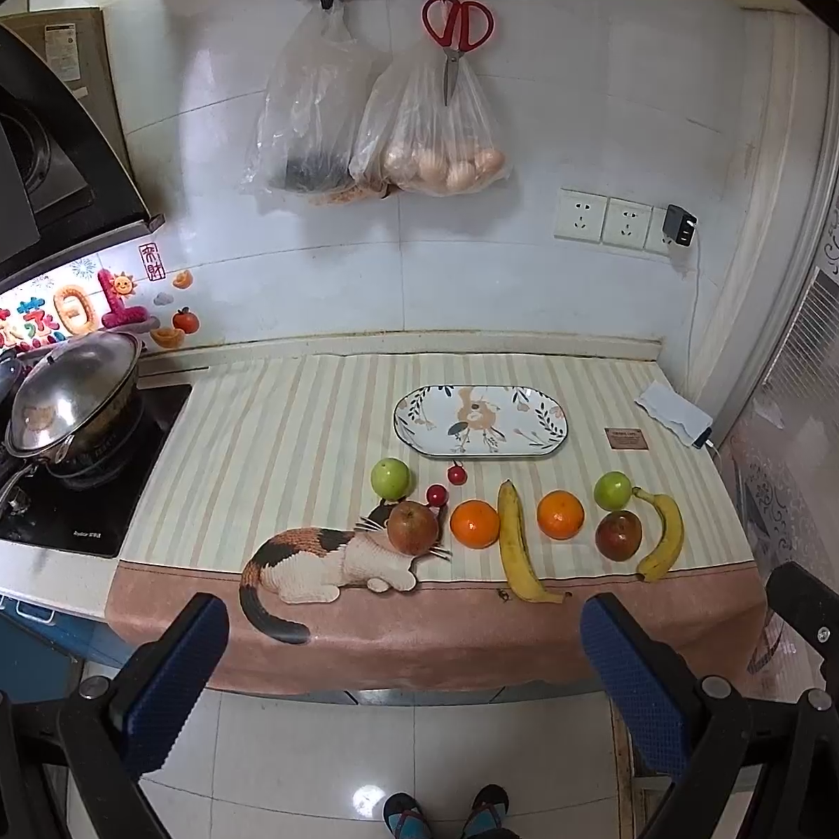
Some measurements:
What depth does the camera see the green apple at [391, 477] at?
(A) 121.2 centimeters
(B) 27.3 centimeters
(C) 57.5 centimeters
C
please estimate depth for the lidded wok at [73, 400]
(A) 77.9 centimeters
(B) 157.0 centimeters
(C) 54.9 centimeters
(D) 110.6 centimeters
C
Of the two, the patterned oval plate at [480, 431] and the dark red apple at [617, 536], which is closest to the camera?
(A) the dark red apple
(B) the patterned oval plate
A
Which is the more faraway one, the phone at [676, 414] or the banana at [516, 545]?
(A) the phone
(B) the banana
A
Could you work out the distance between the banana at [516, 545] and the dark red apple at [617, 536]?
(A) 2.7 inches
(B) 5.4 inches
B
